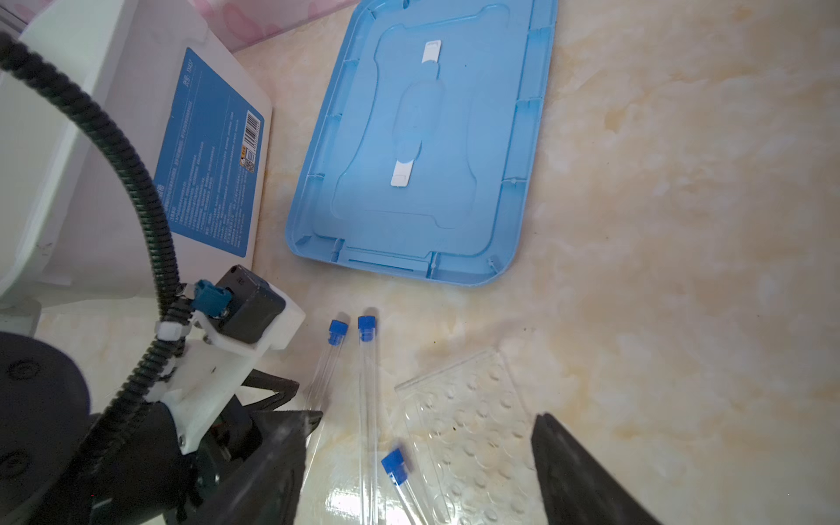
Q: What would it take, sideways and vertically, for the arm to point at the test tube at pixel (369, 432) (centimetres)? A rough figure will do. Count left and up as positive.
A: +4, -14
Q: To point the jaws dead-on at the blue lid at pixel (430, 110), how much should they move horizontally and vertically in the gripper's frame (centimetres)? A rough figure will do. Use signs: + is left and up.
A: -2, +8
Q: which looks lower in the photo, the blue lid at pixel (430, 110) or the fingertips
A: the fingertips
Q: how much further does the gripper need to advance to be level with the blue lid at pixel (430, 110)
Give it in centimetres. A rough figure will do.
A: 28
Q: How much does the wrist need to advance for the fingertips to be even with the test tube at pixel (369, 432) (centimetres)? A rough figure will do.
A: 10
